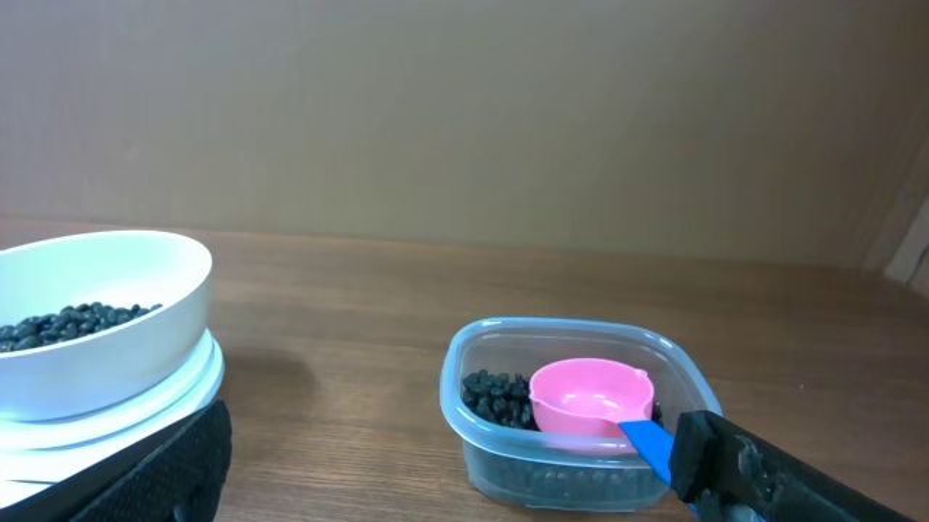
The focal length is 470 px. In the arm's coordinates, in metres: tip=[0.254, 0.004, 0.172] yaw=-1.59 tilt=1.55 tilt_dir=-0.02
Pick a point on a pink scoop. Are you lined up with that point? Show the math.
Pink scoop: pixel (591, 395)
Spot straight below the gripper: below the picture
Offset right in the picture ≈ 0.092 m
Offset up in the picture ≈ 0.171 m
Picture right, in the arm's axes = (cos(yaw), sin(yaw)) = (cos(-1.59), sin(-1.59)) = (-0.019, -1.000)
Picture up, in the arm's axes = (-sin(yaw), cos(yaw)) = (1.000, -0.019)
Move = offset right × picture right + offset up × picture up = 0.092 × (-0.019, -1.000) + 0.171 × (1.000, -0.019) = (0.169, -0.095) m
Goal = tip + move = (0.254, 0.004) + (0.169, -0.095) = (0.423, -0.091) m
Distance to move = √(0.169² + (-0.095)²) = 0.194 m
Lined up (within 0.02 m)? 0.194 ≥ 0.02, so no
